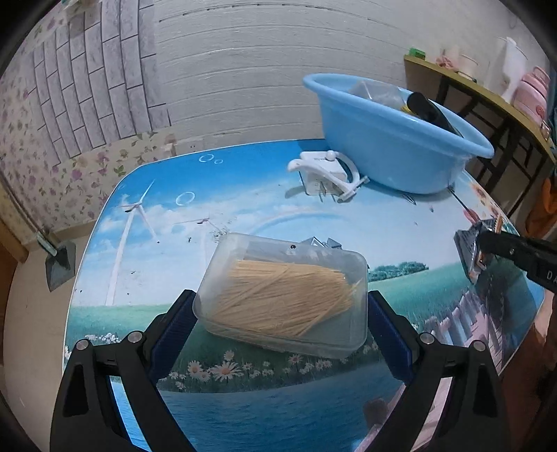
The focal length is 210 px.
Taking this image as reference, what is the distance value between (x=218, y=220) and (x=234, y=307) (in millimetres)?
101

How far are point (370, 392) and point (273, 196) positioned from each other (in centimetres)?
18.2

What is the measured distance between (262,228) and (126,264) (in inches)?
4.96

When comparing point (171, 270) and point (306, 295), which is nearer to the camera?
point (306, 295)

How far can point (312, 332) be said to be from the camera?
95 millimetres

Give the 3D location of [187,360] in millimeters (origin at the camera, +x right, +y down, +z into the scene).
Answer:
(-57, 79, 106)

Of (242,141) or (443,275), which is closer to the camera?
(443,275)

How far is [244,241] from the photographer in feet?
0.43

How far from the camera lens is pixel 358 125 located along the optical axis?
17.0cm

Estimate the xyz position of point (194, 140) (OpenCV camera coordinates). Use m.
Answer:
(-0.311, -0.337, 0.686)

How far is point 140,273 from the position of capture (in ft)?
0.48

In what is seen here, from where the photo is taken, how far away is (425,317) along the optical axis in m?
0.12

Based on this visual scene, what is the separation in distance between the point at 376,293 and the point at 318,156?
0.15 metres

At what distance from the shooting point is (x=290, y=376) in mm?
103

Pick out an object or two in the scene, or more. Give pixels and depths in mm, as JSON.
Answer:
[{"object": "picture-printed table", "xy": [146, 243], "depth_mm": 165}, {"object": "basin", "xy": [383, 146], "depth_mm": 168}, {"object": "white hook", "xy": [327, 174], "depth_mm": 182}]

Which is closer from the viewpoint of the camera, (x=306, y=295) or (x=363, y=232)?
(x=306, y=295)

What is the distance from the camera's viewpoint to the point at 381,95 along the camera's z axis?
15.2 cm

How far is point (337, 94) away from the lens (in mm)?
148
